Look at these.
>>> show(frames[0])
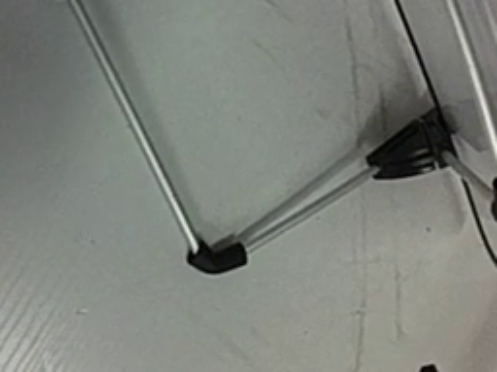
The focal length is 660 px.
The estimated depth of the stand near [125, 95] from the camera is 10.9 in.
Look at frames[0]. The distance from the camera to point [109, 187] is 10.9 in.
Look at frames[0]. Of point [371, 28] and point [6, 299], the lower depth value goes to point [6, 299].
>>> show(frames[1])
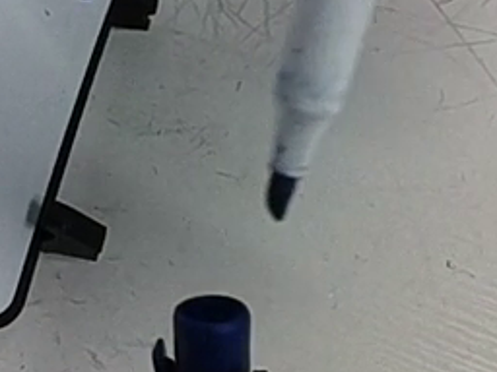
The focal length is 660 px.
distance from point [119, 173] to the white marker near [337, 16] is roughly 11.0 in
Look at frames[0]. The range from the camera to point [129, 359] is 11.1 in.
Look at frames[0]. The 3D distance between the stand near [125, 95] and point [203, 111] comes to 1.4 in.
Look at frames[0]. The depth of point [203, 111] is 11.6 in.
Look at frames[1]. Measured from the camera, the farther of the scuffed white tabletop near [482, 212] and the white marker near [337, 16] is the scuffed white tabletop.
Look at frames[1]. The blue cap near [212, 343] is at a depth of 3.5 in.
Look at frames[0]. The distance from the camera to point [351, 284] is 13.1 in.
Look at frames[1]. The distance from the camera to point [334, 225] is 12.8 in.
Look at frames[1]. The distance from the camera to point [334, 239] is 12.7 in.
